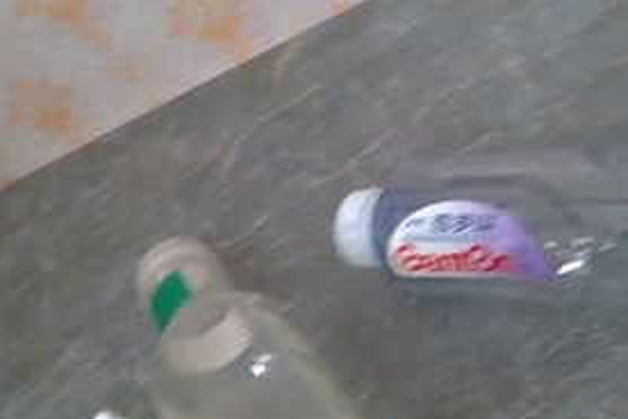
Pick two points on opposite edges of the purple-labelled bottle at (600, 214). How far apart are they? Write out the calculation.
Actual size ≈ 5.0 cm
Edges: (600, 151), (600, 301)
Size in pixels = 301 - 151 = 150 px
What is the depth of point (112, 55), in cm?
56.7
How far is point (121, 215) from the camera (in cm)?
53.9
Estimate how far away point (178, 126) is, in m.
0.56
